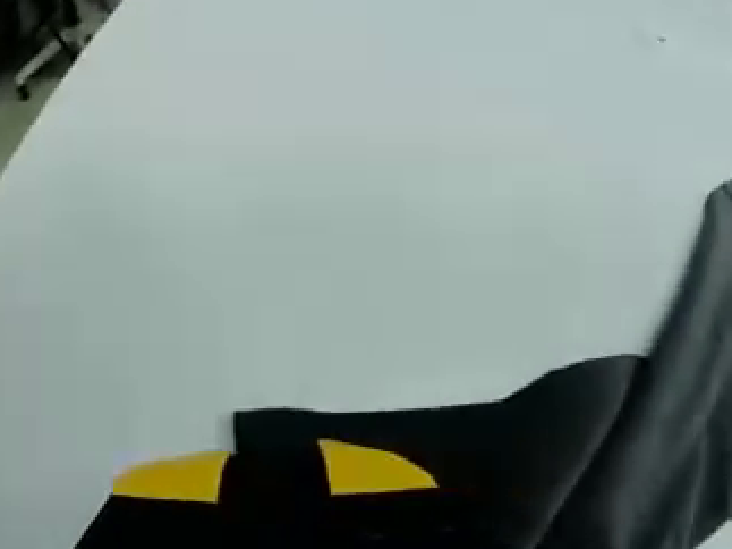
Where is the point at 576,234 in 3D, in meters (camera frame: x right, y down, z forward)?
(0.095, -0.016, 0.201)

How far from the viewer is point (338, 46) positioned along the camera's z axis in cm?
27.5

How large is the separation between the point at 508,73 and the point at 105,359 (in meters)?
0.27

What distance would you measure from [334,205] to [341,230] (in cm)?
1.3

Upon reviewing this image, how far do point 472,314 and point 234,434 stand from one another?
0.299ft

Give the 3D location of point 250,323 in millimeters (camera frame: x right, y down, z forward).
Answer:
(-39, 17, 159)

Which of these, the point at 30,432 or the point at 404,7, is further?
the point at 404,7

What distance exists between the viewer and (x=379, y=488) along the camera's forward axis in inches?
3.45

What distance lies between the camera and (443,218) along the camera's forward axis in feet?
0.65

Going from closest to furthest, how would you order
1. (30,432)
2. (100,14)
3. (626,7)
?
1. (30,432)
2. (626,7)
3. (100,14)

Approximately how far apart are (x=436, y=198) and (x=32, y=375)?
0.17 metres

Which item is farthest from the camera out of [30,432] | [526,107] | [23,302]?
[526,107]

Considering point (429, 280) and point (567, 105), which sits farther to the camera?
point (567, 105)

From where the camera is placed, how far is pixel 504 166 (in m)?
0.22

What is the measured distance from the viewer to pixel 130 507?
73mm

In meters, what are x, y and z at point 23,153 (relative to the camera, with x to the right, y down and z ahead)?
(-0.174, -0.061, 0.196)

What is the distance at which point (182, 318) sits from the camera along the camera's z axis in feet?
0.51

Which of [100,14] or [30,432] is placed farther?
[100,14]

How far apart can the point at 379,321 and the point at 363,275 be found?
1.9cm

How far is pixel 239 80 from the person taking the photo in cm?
24.4

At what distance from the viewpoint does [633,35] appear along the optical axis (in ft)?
1.21

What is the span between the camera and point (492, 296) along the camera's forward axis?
177mm

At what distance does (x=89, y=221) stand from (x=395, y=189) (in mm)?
131
